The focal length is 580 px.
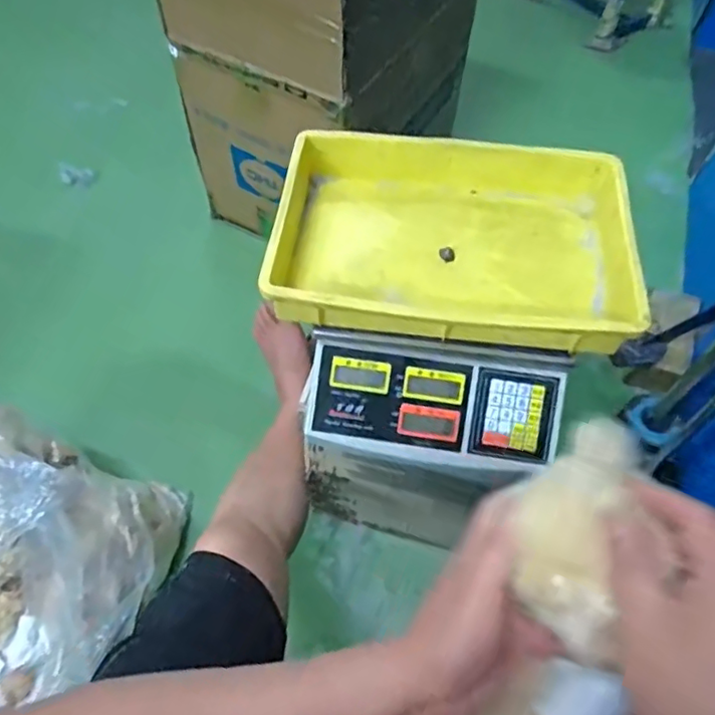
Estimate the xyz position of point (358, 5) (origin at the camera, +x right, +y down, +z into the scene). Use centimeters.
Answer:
(0.1, -49.5, 82.1)

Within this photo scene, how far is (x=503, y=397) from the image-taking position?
0.599m

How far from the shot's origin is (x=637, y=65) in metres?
1.671

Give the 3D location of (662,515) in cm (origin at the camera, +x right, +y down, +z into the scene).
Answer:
(16.3, 8.5, 31.3)

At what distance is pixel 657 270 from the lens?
1268 mm

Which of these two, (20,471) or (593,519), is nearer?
(593,519)

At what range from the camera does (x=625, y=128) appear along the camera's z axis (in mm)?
1581

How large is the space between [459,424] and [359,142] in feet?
1.115

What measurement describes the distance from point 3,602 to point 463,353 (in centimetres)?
67.0

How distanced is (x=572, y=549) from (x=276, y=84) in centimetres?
85.9

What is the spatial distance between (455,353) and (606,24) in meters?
1.574

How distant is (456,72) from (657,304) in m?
0.632

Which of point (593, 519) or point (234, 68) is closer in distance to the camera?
point (593, 519)

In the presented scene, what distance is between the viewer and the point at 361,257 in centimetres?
63.2

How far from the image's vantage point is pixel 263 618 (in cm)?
59.9

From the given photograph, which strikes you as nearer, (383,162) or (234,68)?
(383,162)

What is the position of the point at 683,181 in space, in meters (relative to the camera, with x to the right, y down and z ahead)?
(0.799, -0.432, 1.430)

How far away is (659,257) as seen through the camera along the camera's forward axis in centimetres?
130.2

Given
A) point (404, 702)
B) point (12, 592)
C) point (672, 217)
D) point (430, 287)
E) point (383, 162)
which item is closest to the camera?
point (404, 702)

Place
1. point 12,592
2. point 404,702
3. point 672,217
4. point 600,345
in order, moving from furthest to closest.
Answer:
point 672,217
point 12,592
point 600,345
point 404,702

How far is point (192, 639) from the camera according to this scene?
1.846ft

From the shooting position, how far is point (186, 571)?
0.585m

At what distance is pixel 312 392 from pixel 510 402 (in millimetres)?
206
